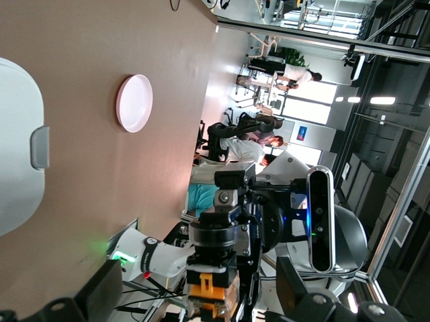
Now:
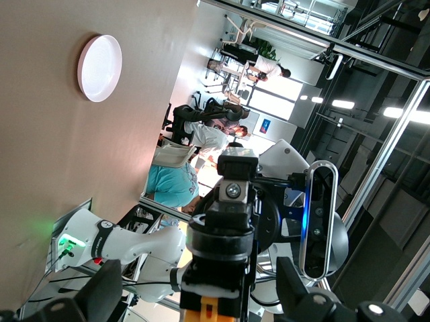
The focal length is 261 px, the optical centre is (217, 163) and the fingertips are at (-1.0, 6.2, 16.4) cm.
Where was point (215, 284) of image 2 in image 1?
[208, 264]
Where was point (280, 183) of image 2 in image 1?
[281, 189]
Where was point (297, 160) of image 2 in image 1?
[299, 167]
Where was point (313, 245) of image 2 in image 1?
[318, 241]
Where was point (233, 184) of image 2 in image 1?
[224, 193]
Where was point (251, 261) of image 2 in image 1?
[255, 256]
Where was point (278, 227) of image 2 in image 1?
[282, 227]
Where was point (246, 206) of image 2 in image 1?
[233, 208]
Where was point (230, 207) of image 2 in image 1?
[221, 210]
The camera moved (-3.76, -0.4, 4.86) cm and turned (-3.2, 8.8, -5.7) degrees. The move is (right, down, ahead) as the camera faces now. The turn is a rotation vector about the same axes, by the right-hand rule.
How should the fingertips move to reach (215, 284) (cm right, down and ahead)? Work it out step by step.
In image 1: (208, 264)
Lens distortion: small
Without the rotation = (208, 264) rotated by (3.2, -8.8, 5.7) degrees = (159, 246)
Parallax in x = 159 - 215 = -56 px
Pixels from centre = 159 - 217 = -58 px
Depth = (focal length * move right - pixels from centre * move ahead) / parallax = (261 * (-3.76) - (-58) * 4.86) / (-56) = (-981.36 - (-281.88)) / (-56) = -699.48 / (-56) = 12.5 cm
Right of the camera = (x - centre x) * depth / focal length = (215 - 217) * 12.5 / 261 = -0.1 cm
Down from the camera = (y - centre y) * depth / focal length = (284 - 163) * 12.5 / 261 = 5.8 cm
From the fingertips = (right, down, depth) - fingertips = (-0.1, 5.8, 12.5) - (-1.0, 6.2, 16.4) = (0.9, -0.4, -3.9) cm
Would the fingertips close on that exact spot? maybe
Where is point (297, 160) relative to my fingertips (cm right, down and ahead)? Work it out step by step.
In image 1: (299, 167)
Lens distortion: small
Without the rotation = (299, 167) rotated by (3.2, -8.8, 5.7) degrees = (257, 158)
Parallax in x = 257 - 297 = -40 px
Pixels from centre = 257 - 217 = 40 px
Depth = (focal length * move right - pixels from centre * move ahead) / parallax = (261 * (-3.76) - 40 * 4.86) / (-40) = (-981.36 - 194.4) / (-40) = -1175.76 / (-40) = 29.4 cm
Right of the camera = (x - centre x) * depth / focal length = (297 - 217) * 29.4 / 261 = 9.0 cm
Down from the camera = (y - centre y) * depth / focal length = (160 - 163) * 29.4 / 261 = -0.3 cm
From the fingertips = (right, down, depth) - fingertips = (9.0, -0.3, 29.4) - (-1.0, 6.2, 16.4) = (10.0, -6.5, 13.0) cm
Would the fingertips close on that exact spot? no
